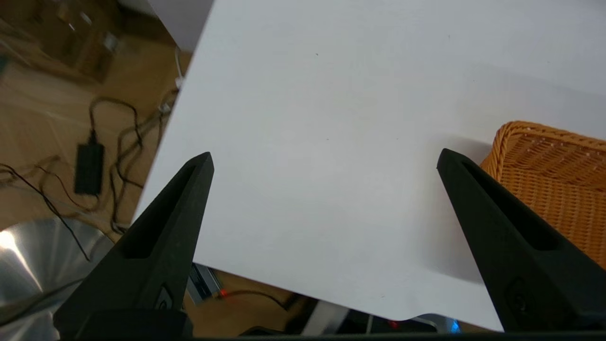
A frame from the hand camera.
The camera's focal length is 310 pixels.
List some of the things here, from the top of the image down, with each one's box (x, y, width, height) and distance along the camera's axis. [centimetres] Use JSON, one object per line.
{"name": "cardboard box", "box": [0, 0, 122, 81], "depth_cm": 96.7}
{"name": "black cable", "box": [109, 89, 69, 145], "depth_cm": 114.4}
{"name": "brown wicker basket", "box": [481, 121, 125, 148], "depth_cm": 44.7}
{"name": "black power adapter", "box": [74, 130, 30, 66], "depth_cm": 112.0}
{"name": "black cable", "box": [0, 154, 60, 31], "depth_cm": 112.4}
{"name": "silver metal bowl", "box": [0, 218, 114, 123], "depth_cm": 106.9}

